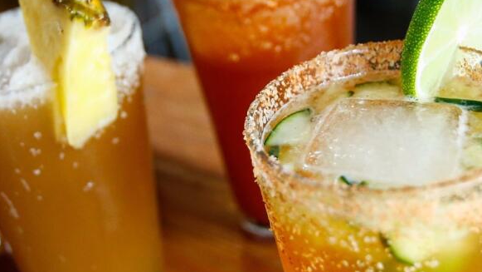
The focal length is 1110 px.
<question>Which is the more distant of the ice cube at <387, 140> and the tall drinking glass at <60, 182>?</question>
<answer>tall drinking glass</answer>
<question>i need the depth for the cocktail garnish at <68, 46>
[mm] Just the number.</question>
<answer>381</answer>
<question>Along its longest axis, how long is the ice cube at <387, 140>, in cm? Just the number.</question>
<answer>4.8</answer>
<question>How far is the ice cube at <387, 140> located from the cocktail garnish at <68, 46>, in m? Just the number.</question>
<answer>0.113</answer>
